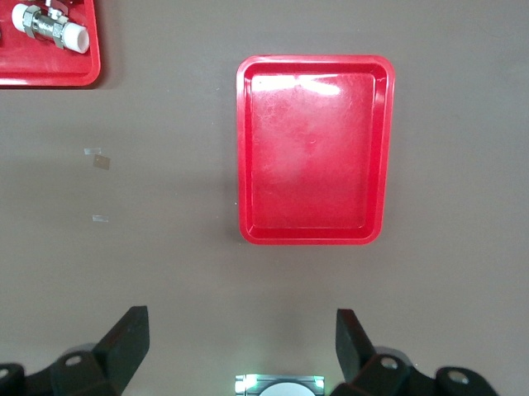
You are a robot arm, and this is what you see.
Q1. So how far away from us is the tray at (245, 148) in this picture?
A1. ~55.5 centimeters.

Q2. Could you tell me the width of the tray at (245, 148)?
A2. ~26.5 centimeters.

